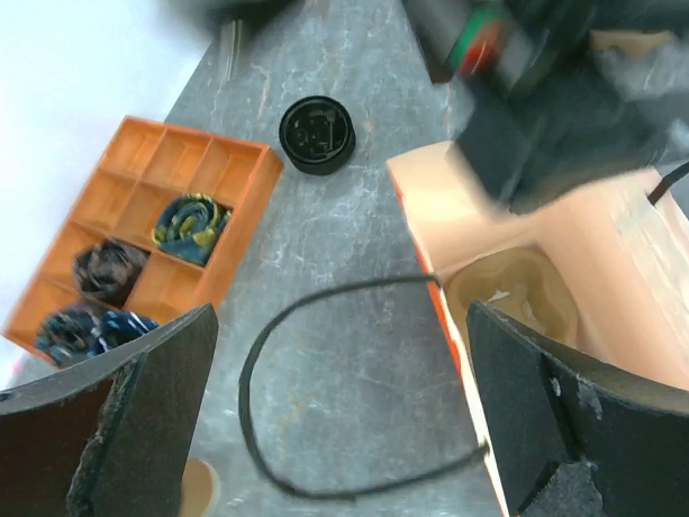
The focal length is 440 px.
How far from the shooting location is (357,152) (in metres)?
0.566

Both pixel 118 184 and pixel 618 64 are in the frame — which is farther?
pixel 118 184

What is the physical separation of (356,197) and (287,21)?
34.7cm

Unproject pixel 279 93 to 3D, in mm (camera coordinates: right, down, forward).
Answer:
(-95, -240, 641)

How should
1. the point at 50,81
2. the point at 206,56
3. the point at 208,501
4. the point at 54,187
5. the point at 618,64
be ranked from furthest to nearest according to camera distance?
the point at 206,56, the point at 54,187, the point at 50,81, the point at 618,64, the point at 208,501

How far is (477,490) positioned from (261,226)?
1.254 ft

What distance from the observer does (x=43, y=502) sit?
0.066 meters

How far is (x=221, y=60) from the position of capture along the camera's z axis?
70.1 cm

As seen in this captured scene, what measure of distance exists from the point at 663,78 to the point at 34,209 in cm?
78.7

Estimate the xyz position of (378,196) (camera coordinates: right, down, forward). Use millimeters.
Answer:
(41, -76, 536)

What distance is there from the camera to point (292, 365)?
493 mm

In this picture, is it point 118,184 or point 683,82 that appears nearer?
point 683,82

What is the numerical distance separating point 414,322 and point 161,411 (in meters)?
0.387

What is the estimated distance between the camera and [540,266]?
41.6cm

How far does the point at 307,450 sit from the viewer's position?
0.457m

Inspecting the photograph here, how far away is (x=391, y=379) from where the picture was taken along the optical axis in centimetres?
45.7

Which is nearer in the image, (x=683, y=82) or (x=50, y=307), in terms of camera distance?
(x=683, y=82)

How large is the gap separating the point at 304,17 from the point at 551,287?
1.806 feet

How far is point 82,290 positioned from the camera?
0.524 m

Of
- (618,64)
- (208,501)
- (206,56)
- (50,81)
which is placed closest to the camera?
(208,501)

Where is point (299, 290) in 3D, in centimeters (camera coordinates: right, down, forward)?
(-5.3, 3.8, 52.3)

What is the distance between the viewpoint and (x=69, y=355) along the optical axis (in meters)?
0.493

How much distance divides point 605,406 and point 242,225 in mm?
506
